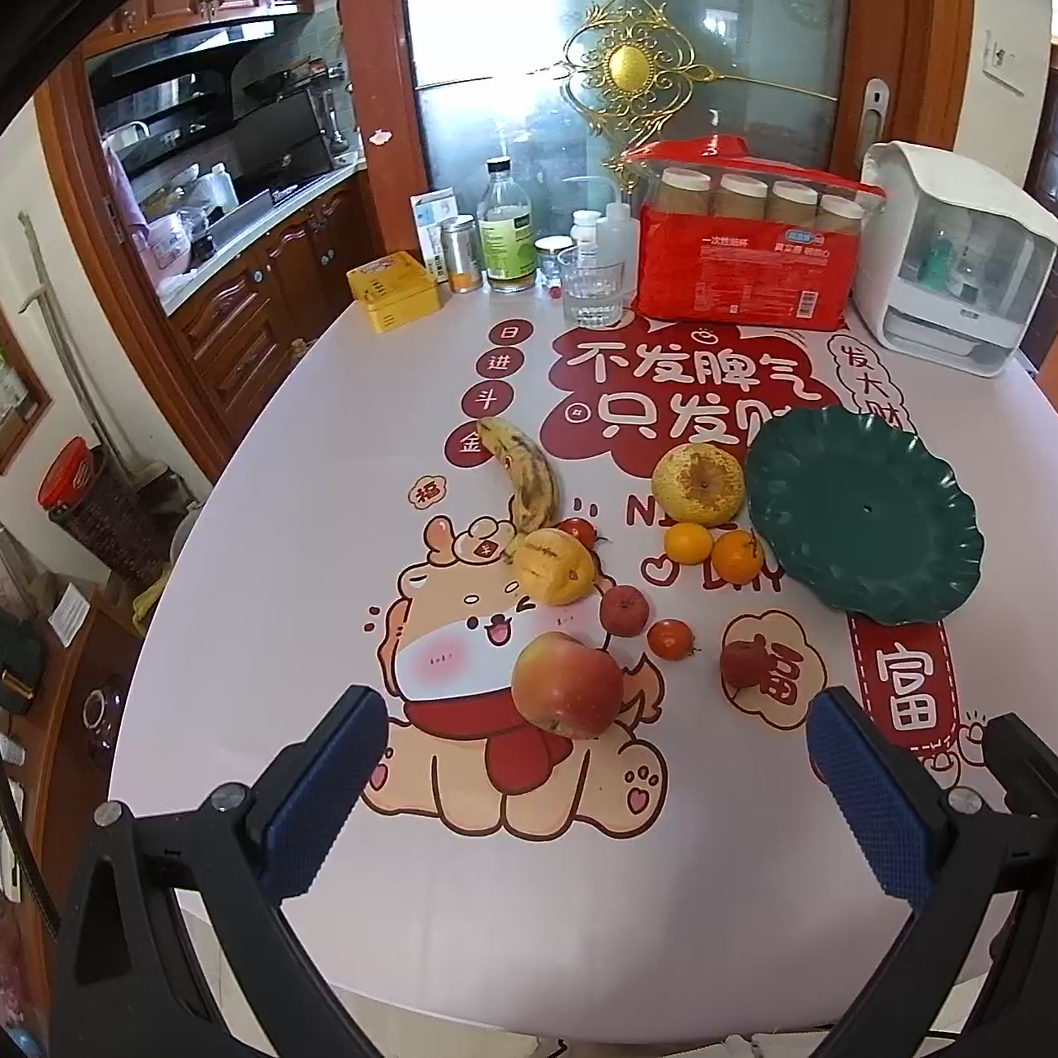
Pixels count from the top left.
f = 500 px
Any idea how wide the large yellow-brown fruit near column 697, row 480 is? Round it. Around 3 in, I'd say.
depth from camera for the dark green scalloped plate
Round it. Estimated at 16 in.
